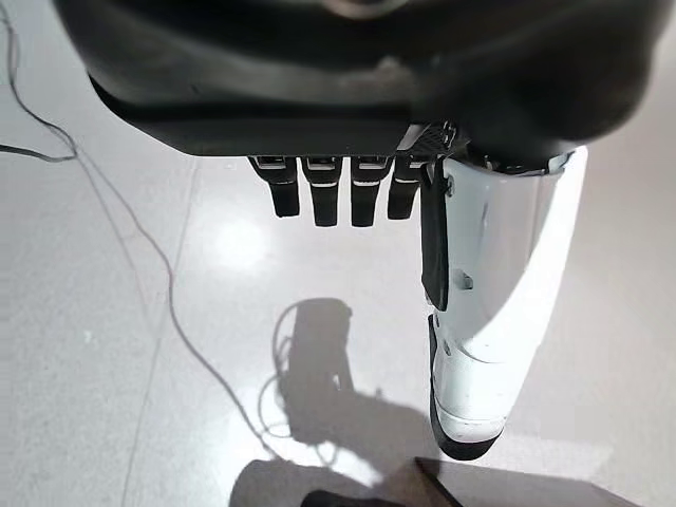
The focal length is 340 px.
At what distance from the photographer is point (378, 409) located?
49.5cm

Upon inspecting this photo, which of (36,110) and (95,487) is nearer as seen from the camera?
(95,487)

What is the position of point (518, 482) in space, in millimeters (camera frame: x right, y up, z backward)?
(235, -319, -469)

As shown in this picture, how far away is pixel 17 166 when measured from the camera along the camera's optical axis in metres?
0.597

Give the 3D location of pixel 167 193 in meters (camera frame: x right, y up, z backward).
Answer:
(-0.310, 0.096, -0.592)

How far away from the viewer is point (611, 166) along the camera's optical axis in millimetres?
647

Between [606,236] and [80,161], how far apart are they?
3.074 feet

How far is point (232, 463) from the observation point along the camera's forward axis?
18.19 inches

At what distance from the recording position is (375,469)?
46.9 cm

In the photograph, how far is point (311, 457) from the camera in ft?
1.541

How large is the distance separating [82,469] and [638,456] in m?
0.768

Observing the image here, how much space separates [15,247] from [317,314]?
49.7 cm

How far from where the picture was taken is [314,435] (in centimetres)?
47.9

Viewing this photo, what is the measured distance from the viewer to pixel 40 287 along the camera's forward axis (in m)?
0.529

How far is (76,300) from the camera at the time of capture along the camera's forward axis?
0.524m

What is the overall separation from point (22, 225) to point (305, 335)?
0.501 m

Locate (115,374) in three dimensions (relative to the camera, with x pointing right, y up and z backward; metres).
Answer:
(-0.331, -0.179, -0.491)

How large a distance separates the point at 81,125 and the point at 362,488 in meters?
0.770

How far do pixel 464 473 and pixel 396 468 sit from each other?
93 mm
